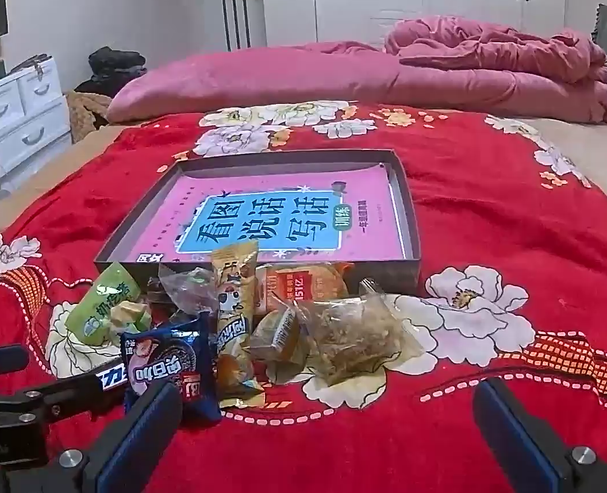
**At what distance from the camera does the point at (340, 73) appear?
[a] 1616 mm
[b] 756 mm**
[b]

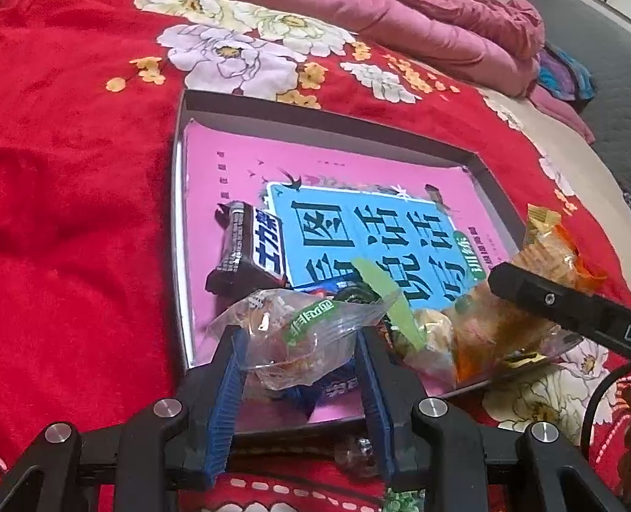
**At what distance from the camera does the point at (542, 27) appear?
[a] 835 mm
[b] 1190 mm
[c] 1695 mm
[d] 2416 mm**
[a]

